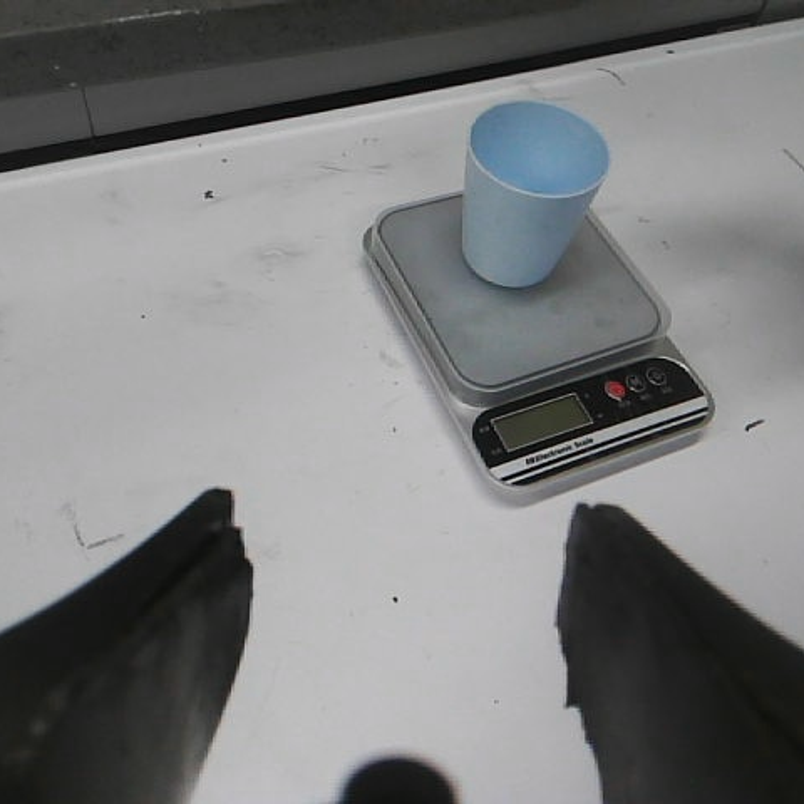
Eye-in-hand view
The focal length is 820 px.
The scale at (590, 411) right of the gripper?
yes
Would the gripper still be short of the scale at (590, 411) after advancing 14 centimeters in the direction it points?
yes
